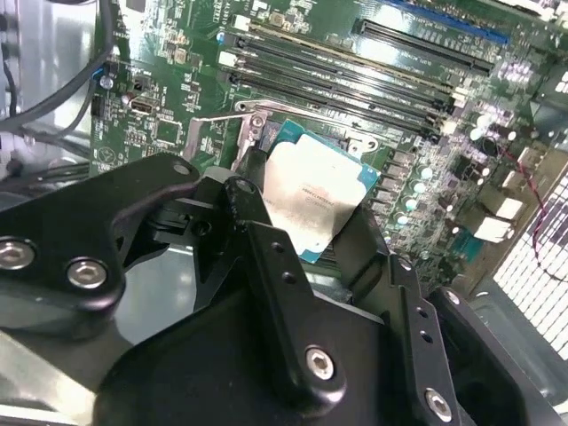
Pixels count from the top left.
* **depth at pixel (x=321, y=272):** 30.4 centimetres
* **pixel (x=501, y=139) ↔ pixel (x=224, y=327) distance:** 25.9 centimetres
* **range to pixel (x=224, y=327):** 6.9 centimetres
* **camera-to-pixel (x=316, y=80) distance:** 22.9 centimetres
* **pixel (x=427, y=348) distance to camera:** 8.1 centimetres
